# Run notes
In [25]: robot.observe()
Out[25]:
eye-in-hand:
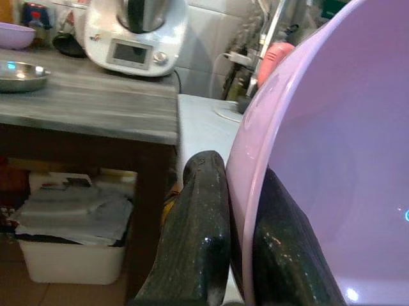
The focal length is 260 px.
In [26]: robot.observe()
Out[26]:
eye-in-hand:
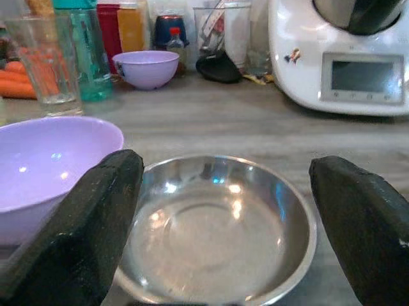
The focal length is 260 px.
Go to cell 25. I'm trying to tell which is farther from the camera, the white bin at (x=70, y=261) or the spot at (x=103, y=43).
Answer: white bin at (x=70, y=261)
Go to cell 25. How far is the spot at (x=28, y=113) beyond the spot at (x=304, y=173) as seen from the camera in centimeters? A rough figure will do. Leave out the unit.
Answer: 28
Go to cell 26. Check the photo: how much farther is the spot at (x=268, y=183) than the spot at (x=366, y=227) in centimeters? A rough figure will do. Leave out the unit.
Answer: 17
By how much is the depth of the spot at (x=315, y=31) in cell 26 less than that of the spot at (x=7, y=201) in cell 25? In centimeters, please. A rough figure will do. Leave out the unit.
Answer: 59
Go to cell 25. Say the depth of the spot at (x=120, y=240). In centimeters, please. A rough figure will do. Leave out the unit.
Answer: 86
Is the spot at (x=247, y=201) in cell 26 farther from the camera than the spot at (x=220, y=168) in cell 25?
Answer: Yes.
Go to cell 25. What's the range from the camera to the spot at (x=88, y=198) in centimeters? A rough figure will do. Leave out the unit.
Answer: 92
